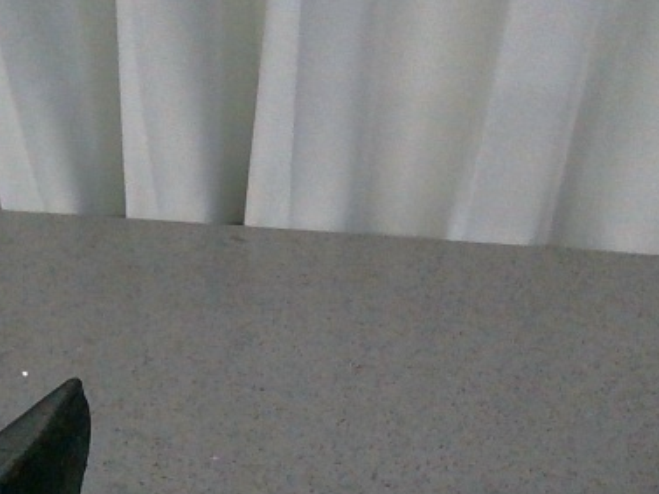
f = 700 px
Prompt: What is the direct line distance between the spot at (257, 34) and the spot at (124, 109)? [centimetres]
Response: 13.7 cm

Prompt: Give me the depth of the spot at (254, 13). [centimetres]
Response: 61.7 cm

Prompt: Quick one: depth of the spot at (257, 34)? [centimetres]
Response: 62.1 cm

